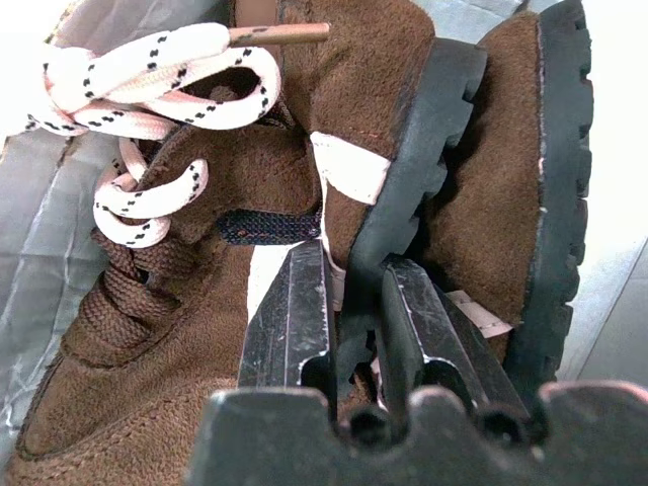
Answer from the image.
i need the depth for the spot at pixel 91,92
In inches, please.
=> Approximately 2.7 in.
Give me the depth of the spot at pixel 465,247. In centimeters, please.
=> Approximately 9.3 cm.
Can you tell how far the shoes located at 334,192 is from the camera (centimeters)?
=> Approximately 9.1 cm.
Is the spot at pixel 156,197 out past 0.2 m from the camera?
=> No.
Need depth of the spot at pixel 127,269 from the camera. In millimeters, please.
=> Approximately 107 mm.
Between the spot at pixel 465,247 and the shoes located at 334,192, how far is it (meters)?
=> Approximately 0.033 m.
